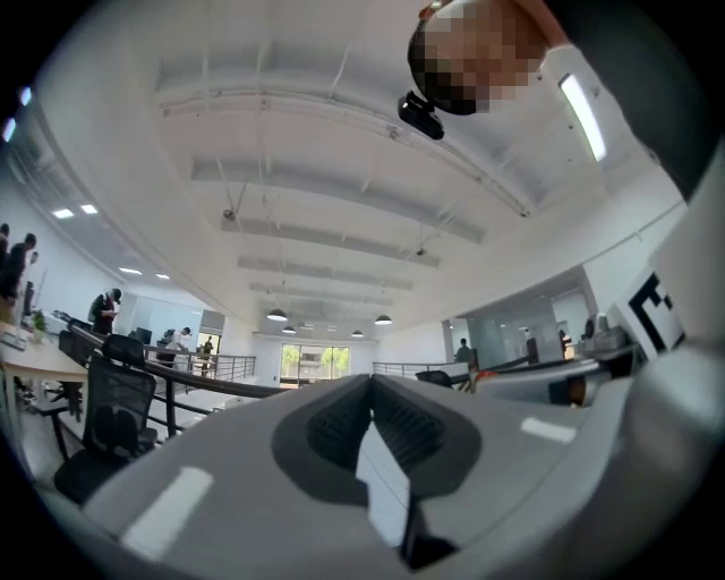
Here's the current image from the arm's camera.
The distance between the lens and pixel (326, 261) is 4495 millimeters.
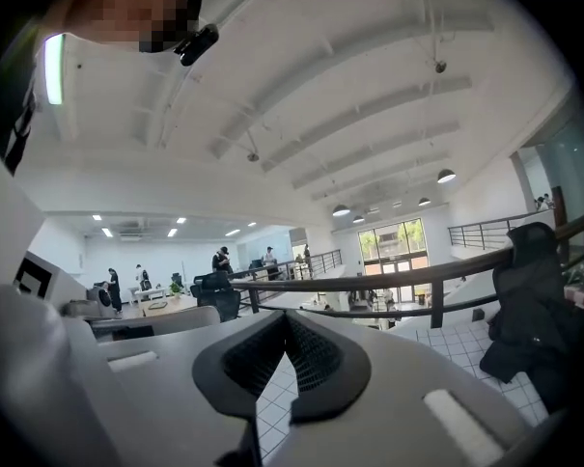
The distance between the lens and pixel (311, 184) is 5023 millimeters.
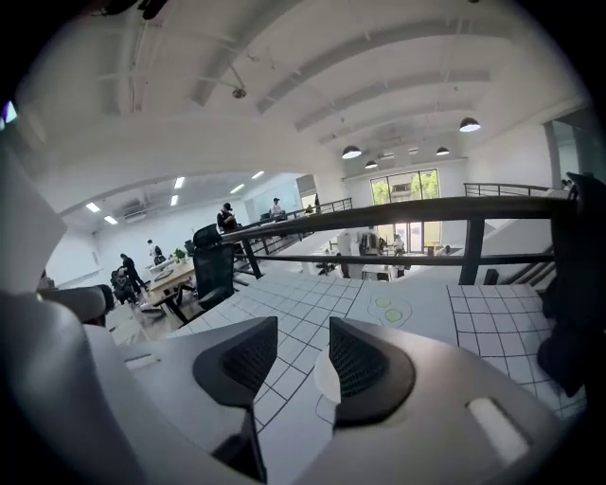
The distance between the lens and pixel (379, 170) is 5172 millimeters.
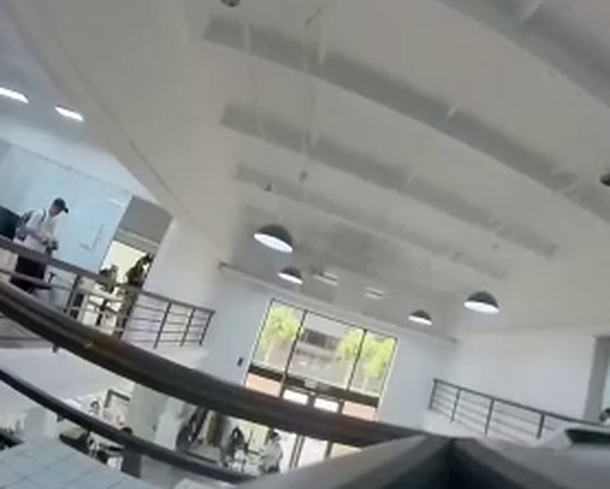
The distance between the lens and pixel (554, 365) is 3572 millimeters.
